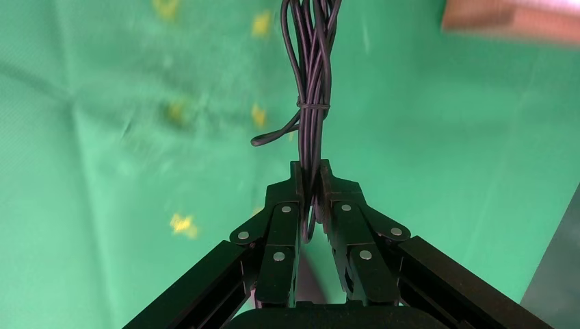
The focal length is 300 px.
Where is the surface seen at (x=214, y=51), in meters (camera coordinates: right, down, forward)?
(-0.045, -0.068, 0.173)

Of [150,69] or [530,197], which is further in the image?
[530,197]

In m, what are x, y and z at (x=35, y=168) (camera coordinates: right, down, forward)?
(-0.154, 0.000, 0.178)

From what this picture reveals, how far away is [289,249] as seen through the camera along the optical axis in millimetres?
92

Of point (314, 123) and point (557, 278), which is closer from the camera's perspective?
point (314, 123)

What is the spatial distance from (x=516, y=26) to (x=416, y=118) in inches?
3.65

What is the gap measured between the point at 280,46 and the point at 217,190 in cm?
10.3

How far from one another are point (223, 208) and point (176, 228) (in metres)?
0.037

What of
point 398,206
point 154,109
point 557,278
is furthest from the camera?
point 557,278

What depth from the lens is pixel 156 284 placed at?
9.00 inches

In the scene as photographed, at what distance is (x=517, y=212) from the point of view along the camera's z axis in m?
0.287

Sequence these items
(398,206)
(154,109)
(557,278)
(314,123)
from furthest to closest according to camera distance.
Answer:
(557,278) > (398,206) > (154,109) > (314,123)

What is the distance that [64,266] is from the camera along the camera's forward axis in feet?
0.678

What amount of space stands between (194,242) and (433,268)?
0.178 metres

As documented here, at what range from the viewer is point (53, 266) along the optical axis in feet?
0.673

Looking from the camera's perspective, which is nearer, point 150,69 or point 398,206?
point 150,69

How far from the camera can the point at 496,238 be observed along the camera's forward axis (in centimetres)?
29.4

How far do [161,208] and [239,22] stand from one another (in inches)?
5.16

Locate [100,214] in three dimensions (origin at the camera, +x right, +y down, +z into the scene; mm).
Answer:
(-127, 31, 197)

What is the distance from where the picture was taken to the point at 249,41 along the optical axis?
0.176 metres

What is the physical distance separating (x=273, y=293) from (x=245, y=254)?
22 mm

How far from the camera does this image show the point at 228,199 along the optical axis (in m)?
0.213

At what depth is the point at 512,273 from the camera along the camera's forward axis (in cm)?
32.3
